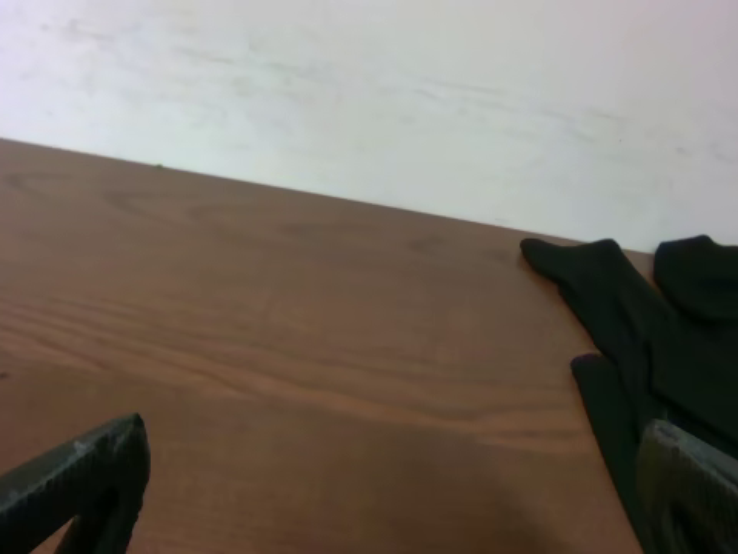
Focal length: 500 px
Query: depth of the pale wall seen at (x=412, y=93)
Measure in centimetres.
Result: 53.7 cm.
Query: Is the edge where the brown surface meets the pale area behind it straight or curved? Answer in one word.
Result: Straight
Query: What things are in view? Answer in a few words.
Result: Black cloth, wooden surface, pale wall, gripper fingers
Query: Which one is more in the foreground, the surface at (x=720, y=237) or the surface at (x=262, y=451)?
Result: The surface at (x=262, y=451).
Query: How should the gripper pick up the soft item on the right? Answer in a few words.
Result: Pinch a fold and lift gently
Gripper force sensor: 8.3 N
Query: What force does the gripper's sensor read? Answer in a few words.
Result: 8.3 N
